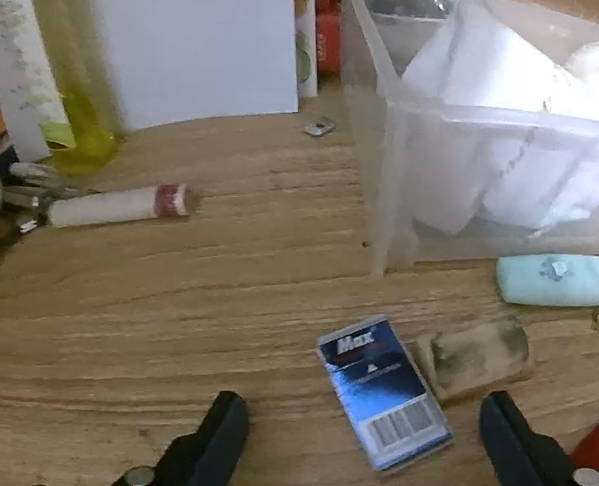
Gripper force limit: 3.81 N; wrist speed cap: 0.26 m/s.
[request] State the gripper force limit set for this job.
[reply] The gripper force limit is 3.81 N.
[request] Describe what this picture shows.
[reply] A wood-grain tabletop seen from above a gripper, with a small blue packet marked Max and a barcode, a smudged tan block, a pale blue object, a clear plastic bin holding crumpled white material, a whitish stick with a dark red band, and a bottle of yellow-green liquid.
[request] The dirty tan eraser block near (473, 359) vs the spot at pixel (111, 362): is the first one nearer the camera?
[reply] yes
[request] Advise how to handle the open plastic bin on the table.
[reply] Grip it firmly by the walls and keep it upright so the white contents don't spill out.
